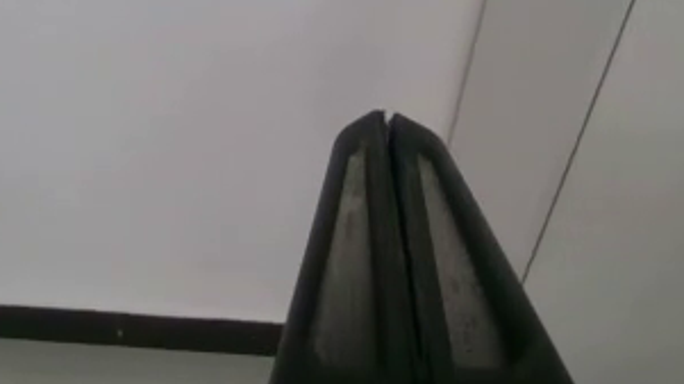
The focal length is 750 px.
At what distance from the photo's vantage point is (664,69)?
407mm

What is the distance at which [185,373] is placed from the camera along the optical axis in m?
0.963

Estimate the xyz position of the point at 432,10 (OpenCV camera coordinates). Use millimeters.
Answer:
(81, -165, 669)

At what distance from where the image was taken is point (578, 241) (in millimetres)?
497

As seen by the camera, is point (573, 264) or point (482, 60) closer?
point (573, 264)

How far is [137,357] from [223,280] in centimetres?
17.8

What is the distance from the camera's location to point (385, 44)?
2.269 feet

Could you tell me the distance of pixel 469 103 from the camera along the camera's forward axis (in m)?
0.686

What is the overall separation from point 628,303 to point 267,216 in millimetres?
417

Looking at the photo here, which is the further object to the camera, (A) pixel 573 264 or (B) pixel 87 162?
(B) pixel 87 162

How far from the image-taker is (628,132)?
43.6 centimetres

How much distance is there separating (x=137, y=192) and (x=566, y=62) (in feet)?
1.693

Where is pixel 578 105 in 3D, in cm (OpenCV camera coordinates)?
(13.5, -5.0, 42.6)

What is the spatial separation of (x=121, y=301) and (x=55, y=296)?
3.22 inches

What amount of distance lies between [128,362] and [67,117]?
0.372 metres

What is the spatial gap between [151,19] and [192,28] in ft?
0.124

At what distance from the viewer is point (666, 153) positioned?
450 mm

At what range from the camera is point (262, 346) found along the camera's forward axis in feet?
3.180

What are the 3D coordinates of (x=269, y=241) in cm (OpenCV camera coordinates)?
(-8.6, 5.7, 86.2)

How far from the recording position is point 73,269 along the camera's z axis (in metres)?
0.892
